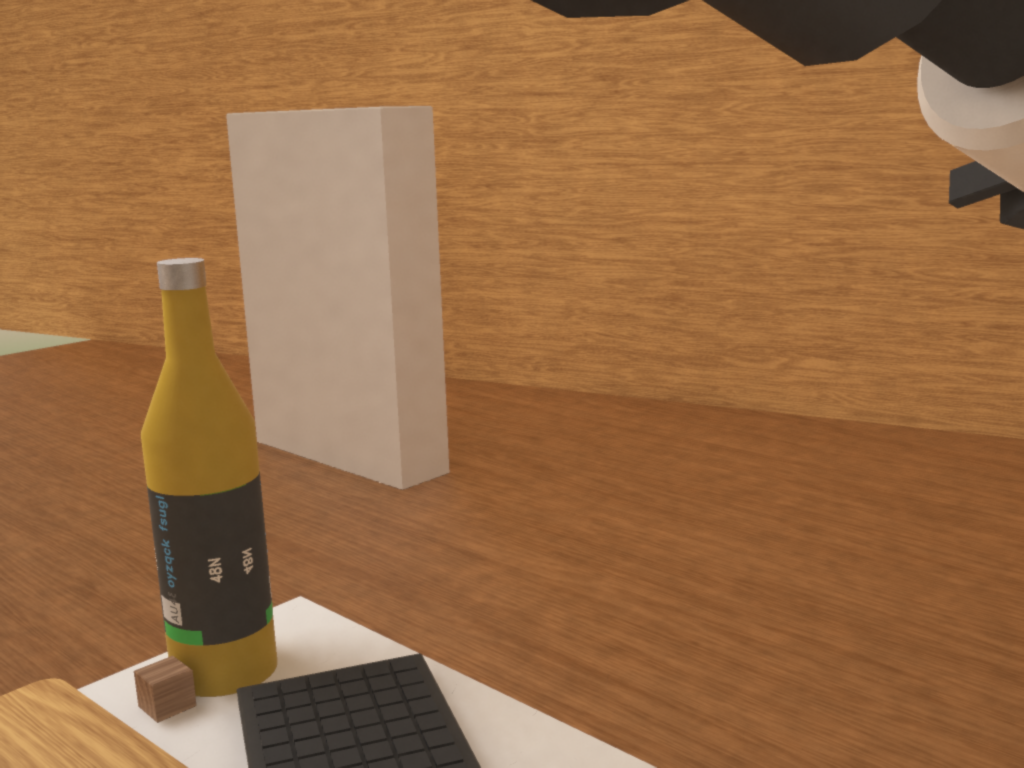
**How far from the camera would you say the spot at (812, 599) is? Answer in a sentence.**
Its depth is about 2.19 metres.

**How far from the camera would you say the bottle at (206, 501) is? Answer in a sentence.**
Its depth is about 0.69 metres.

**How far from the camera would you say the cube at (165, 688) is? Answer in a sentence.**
Its depth is about 0.69 metres.

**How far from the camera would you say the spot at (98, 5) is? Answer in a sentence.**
Its depth is about 4.60 metres.

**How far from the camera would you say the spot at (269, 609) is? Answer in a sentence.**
Its depth is about 0.75 metres.

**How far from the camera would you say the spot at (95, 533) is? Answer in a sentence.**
Its depth is about 2.67 metres.

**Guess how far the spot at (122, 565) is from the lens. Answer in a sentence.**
Its depth is about 2.47 metres.

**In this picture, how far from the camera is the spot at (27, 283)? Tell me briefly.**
Estimated at 5.27 metres.

